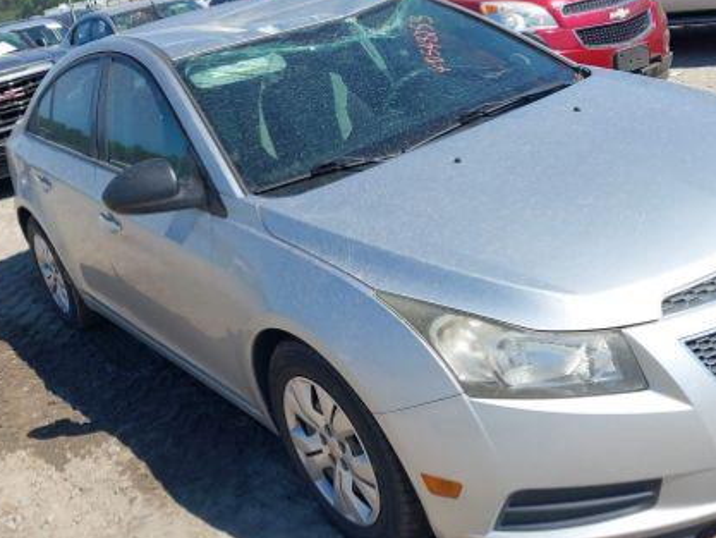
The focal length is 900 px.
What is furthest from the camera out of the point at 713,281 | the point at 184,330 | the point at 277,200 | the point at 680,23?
the point at 680,23

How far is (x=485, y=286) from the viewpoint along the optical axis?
237cm

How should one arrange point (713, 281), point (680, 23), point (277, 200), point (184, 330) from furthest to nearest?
1. point (680, 23)
2. point (184, 330)
3. point (277, 200)
4. point (713, 281)

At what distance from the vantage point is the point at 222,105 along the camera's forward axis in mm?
3309

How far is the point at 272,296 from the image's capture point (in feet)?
9.19

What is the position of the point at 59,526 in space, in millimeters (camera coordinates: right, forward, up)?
(-1156, 3535, -994)

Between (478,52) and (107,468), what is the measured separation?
2.37 metres

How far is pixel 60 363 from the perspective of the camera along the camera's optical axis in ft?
16.3

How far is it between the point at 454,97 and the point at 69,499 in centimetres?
224

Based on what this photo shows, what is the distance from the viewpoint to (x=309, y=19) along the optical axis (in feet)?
12.3

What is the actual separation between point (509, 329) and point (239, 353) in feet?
3.76

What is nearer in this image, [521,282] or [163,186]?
[521,282]

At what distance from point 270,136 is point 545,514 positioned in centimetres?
161

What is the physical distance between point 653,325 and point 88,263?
9.73 ft

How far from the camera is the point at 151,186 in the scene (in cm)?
308

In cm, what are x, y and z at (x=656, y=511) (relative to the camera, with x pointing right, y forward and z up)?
(77, 234, -62)

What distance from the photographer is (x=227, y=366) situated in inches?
130

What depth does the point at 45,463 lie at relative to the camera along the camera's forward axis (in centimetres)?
401

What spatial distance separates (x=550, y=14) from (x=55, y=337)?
13.6ft

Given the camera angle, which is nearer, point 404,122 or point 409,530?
point 409,530

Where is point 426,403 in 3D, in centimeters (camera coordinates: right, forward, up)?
(18, 238, -35)

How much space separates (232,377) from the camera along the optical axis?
3.32m

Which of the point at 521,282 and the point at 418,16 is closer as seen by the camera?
the point at 521,282
